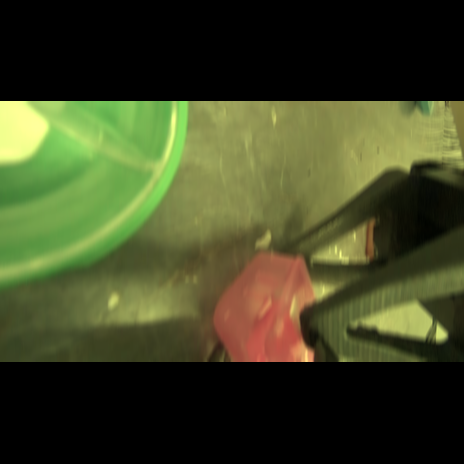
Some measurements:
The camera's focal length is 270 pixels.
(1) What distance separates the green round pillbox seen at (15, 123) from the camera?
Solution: 5.0 cm
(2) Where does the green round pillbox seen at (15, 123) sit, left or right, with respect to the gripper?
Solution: Left
